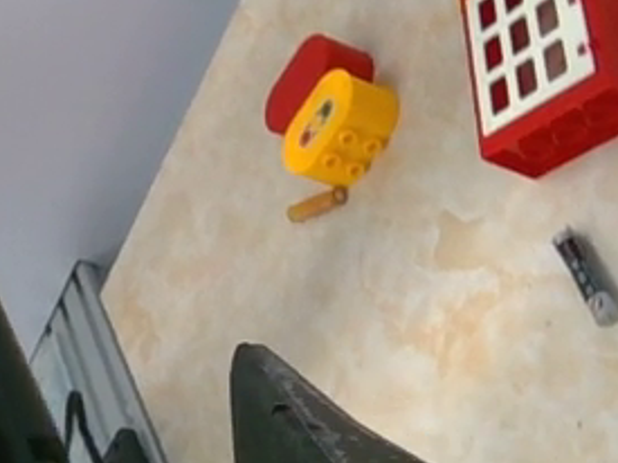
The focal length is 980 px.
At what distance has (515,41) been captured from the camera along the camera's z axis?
1.410ft

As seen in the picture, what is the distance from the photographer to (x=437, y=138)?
0.507 m

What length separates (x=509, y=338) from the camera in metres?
0.436

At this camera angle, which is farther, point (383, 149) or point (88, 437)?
point (88, 437)

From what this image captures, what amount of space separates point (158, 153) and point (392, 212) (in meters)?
0.356

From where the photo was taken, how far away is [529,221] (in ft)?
1.459

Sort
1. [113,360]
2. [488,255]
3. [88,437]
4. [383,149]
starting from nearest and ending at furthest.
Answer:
[488,255] < [383,149] < [88,437] < [113,360]

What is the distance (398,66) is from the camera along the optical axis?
54.7 centimetres

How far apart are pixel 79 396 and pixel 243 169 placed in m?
0.246

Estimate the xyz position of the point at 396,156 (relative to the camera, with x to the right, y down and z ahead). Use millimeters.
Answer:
(43, -39, 529)

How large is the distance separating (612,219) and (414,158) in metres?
0.129

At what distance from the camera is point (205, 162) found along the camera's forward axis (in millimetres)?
700

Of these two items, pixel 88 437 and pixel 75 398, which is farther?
pixel 75 398

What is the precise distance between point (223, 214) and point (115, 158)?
19.2 cm

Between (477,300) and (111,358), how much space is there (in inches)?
14.72

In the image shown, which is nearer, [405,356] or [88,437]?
[405,356]

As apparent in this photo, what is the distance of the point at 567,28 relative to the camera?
1.342 ft

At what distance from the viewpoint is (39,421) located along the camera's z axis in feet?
0.410

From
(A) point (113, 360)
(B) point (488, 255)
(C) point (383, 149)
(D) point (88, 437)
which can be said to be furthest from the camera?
(A) point (113, 360)

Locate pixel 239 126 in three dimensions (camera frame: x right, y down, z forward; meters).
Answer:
(-0.050, -0.072, 0.676)

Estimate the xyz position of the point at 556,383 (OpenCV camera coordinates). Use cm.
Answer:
(9.4, 6.0, 41.1)

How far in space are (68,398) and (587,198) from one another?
1.601 ft

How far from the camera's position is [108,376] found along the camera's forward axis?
2.418 feet
